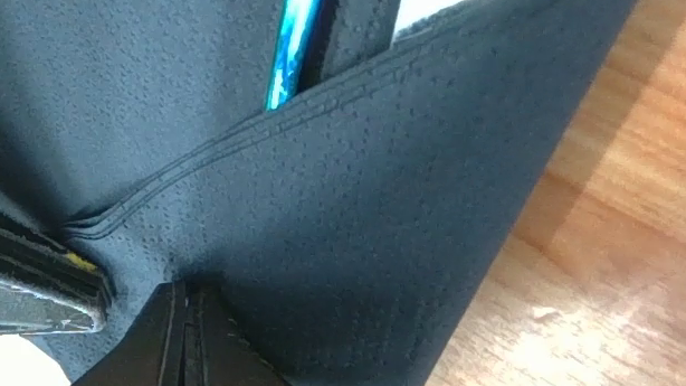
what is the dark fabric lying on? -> it's lying on a wooden surface.
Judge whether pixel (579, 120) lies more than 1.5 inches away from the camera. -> yes
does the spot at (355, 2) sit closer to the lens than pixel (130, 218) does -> yes
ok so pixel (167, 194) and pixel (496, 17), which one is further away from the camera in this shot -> pixel (167, 194)
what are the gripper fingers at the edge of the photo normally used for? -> they're used for grabbing and holding things.
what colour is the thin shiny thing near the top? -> it's a bright, shiny blue.
